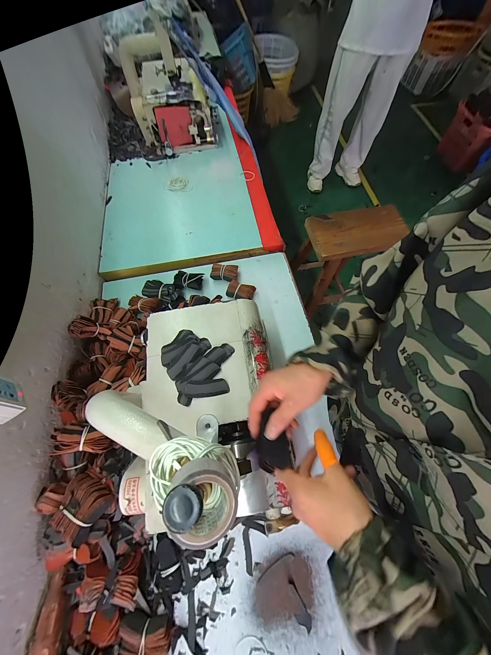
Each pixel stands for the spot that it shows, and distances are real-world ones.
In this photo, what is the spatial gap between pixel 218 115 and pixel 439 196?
1.881m

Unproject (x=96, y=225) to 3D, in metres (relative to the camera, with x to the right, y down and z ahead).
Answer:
(-0.447, -0.307, 0.686)

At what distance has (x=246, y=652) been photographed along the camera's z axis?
1.162 feet

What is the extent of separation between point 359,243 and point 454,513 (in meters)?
0.782

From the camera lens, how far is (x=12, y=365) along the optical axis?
1.188 ft

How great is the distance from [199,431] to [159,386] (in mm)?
102

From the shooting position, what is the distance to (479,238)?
0.189 metres

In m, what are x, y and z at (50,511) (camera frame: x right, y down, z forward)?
(-0.298, 0.281, 0.348)

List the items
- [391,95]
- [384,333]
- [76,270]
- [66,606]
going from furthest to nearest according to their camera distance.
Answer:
[391,95]
[76,270]
[66,606]
[384,333]

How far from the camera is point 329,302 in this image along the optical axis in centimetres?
135.0

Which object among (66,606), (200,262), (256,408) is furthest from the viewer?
(200,262)

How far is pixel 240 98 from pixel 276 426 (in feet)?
8.057

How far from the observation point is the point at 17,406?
0.300 metres

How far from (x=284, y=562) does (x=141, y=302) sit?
1.953 ft

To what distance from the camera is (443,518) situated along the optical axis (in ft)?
0.704

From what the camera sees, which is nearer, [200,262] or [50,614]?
[50,614]

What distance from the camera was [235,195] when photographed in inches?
29.61

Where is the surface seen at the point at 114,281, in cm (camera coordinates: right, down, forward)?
(-37.7, -13.1, 65.4)

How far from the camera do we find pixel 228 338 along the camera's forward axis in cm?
41.9

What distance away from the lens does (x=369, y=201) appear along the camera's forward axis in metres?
1.901

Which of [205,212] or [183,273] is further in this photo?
[205,212]

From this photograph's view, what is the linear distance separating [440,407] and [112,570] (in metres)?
0.512

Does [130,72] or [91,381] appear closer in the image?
[91,381]
